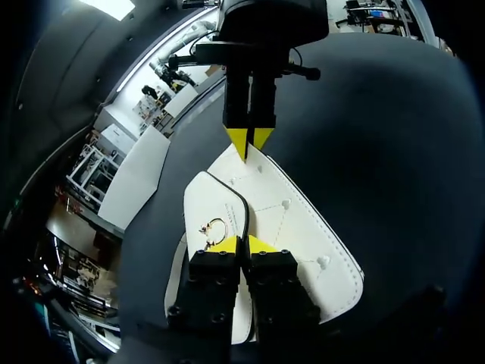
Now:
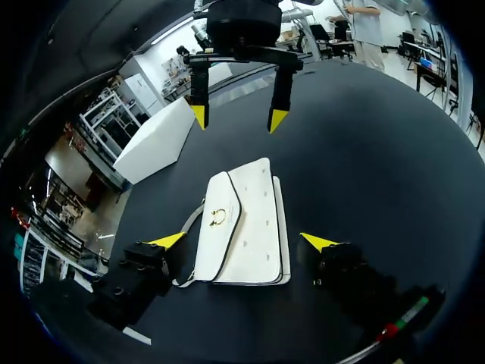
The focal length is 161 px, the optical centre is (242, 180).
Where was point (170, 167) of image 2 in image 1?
[152, 198]
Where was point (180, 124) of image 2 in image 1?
[155, 152]
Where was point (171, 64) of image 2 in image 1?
[141, 106]
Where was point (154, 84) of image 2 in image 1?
[130, 130]
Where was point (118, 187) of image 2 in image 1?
[122, 239]
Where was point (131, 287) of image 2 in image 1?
on the gripper
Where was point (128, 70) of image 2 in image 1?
[102, 123]
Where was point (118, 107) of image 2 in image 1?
[102, 161]
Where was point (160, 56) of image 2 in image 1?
[128, 101]
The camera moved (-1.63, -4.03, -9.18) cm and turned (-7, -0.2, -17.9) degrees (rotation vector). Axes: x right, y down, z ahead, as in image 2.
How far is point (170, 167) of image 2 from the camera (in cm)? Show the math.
Match in image 1: (152, 198)
Lens distortion: too large to triangulate
Depth ≈ 56.2 cm
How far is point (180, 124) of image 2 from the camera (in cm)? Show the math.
Match in image 1: (155, 152)
Lens distortion: too large to triangulate
Depth ≈ 65.5 cm
